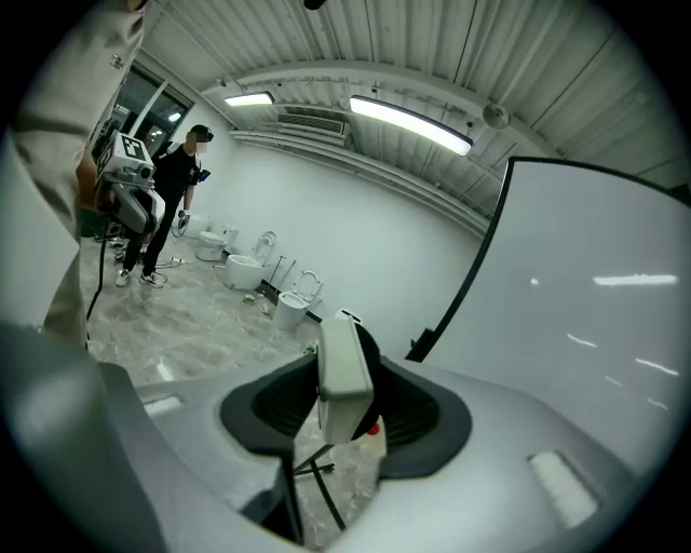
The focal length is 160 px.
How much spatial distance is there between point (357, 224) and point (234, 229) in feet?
7.301

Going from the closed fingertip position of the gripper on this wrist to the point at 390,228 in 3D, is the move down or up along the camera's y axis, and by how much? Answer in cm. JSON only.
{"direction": "up", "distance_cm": 80.0}

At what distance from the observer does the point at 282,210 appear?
8.876 ft

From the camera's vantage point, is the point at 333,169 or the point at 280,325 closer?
the point at 280,325

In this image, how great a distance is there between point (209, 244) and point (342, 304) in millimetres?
2499

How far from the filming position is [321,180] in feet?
8.463

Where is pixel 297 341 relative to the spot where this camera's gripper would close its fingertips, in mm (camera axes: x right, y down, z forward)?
(-605, 766, 1801)

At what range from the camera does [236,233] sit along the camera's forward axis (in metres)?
2.726

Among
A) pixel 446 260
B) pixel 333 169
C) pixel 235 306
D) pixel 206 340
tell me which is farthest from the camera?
pixel 333 169

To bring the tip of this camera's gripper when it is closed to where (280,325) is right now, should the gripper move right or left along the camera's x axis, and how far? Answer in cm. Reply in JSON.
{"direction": "left", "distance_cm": 84.5}

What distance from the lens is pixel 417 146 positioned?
5.448ft

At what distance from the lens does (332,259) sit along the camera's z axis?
2.582 meters

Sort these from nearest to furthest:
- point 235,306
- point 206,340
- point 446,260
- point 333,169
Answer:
point 206,340, point 235,306, point 446,260, point 333,169

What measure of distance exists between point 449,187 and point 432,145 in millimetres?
764

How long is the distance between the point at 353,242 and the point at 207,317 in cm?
216.3

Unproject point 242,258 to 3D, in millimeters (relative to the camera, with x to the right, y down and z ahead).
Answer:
(-1595, -274, 2239)

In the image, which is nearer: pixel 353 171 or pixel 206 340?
pixel 206 340

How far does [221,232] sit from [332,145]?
8.104 ft

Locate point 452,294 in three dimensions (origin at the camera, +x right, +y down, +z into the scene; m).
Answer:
(1.675, 0.280, 2.280)

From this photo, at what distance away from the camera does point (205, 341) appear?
1.105 meters

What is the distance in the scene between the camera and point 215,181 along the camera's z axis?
2955 mm

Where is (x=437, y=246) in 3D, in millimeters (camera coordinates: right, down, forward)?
(1419, -461, 2305)

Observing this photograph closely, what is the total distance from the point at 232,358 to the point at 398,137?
3.072m

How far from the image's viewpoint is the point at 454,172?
1.708m

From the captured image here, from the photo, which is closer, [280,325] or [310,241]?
[280,325]

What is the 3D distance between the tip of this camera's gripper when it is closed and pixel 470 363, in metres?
0.335

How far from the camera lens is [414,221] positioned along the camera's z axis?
7.723 ft
